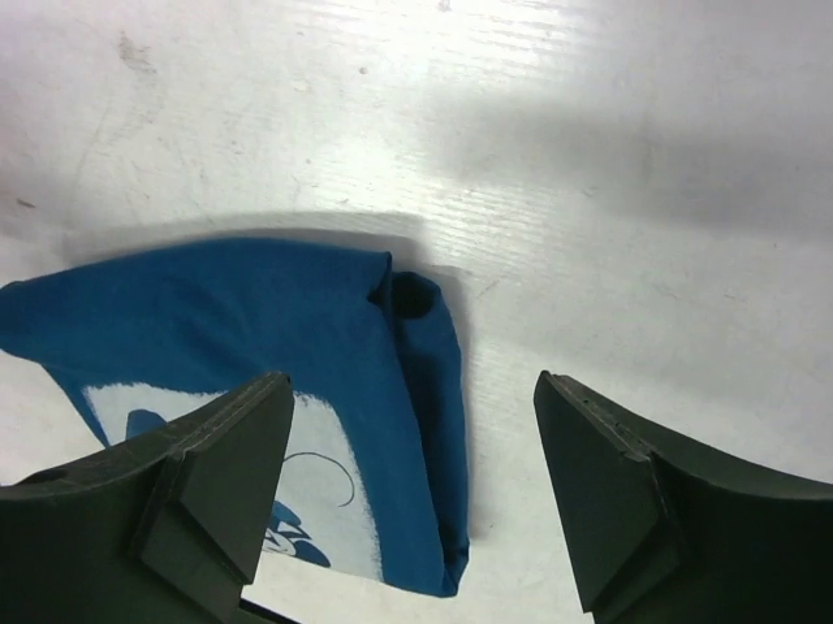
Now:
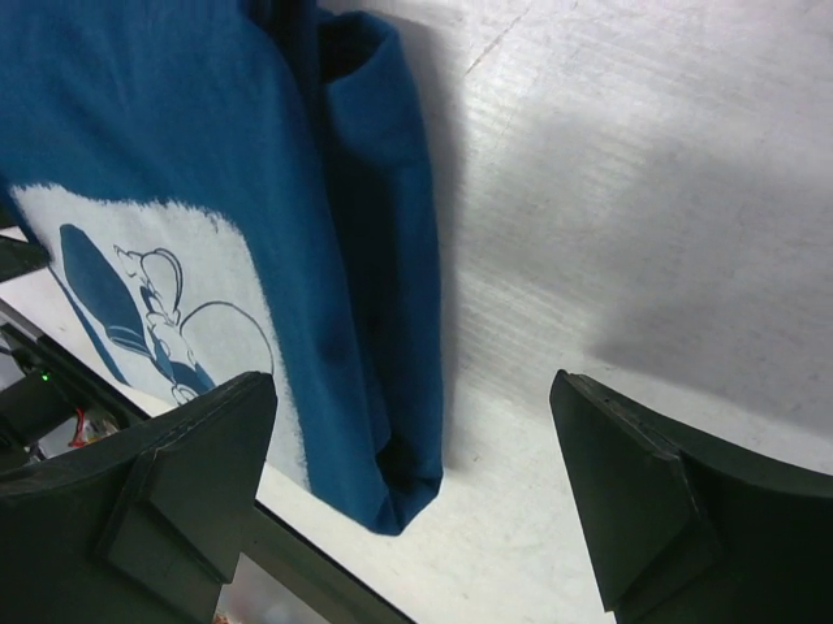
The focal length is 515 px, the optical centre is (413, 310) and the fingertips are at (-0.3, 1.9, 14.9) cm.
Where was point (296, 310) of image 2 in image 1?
[379, 451]
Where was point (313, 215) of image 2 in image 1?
[400, 394]
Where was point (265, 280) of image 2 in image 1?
[352, 435]
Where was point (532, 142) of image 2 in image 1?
[517, 331]
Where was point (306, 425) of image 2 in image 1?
[382, 529]
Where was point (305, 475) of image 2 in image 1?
[378, 568]
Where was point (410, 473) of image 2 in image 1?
[453, 548]
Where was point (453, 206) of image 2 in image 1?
[469, 367]
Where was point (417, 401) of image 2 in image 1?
[457, 494]
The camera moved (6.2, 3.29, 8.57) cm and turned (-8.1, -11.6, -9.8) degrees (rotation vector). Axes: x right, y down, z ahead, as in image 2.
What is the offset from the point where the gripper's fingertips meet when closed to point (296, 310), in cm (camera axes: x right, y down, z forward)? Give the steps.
Match in image 1: (379, 451)
Lens distortion: small
With the camera's turn undone = (379, 451) rotated by (8.1, 11.6, 9.8) degrees = (466, 377)
Shift in x = 466 - 296 = 170 px
Pixels from centre = 466 - 413 = 53 px
Depth = (focal length * move right - pixels from centre * move ahead) / shift = (515 * 6.2 - 53 * 8.57) / 170 = (3193 - 454.21) / 170 = 2738.79 / 170 = 16.1 cm
Right of the camera = (x - centre x) * depth / focal length = (296 - 413) * 16.1 / 515 = -3.7 cm
Down from the camera = (y - centre y) * depth / focal length = (310 - 310) * 16.1 / 515 = 0.0 cm
From the fingertips = (right, down, depth) - fingertips = (-3.7, 0.0, 16.1) - (-0.3, 1.9, 14.9) = (-3.4, -1.9, 1.2) cm
Between the fingers? no
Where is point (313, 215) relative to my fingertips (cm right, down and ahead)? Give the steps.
Match in image 1: (400, 394)
Lens distortion: small
With the camera's turn undone = (400, 394) rotated by (8.1, 11.6, 9.8) degrees = (496, 327)
Shift in x = 496 - 313 = 183 px
Pixels from centre = 496 - 413 = 83 px
Depth = (focal length * move right - pixels from centre * move ahead) / shift = (515 * 6.2 - 83 * 8.57) / 183 = (3193 - 711.31) / 183 = 2481.69 / 183 = 13.6 cm
Right of the camera = (x - centre x) * depth / focal length = (313 - 413) * 13.6 / 515 = -2.6 cm
Down from the camera = (y - centre y) * depth / focal length = (215 - 310) * 13.6 / 515 = -2.5 cm
From the fingertips = (right, down, depth) - fingertips = (-2.6, -2.5, 13.6) - (-0.3, 1.9, 14.9) = (-2.3, -4.4, -1.3) cm
Between the fingers? no
